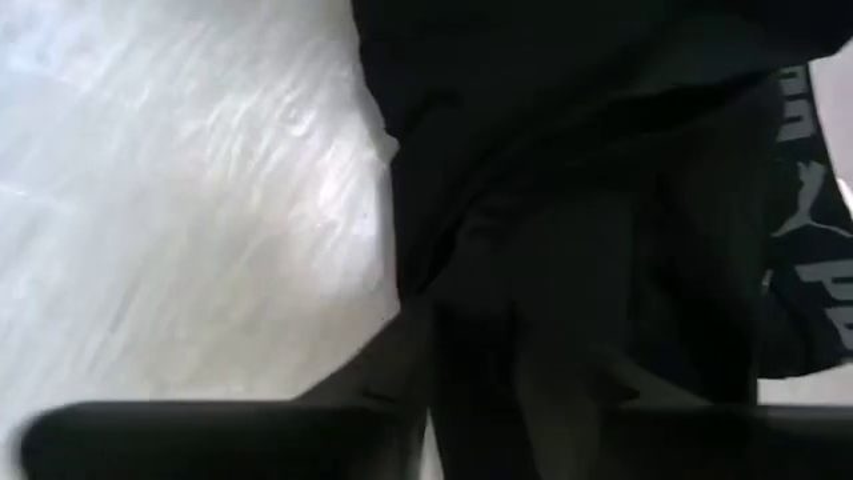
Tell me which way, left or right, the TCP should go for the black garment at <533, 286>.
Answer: Right for the black garment at <533, 286>.
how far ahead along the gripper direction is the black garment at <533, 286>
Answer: It's 2.8 cm.
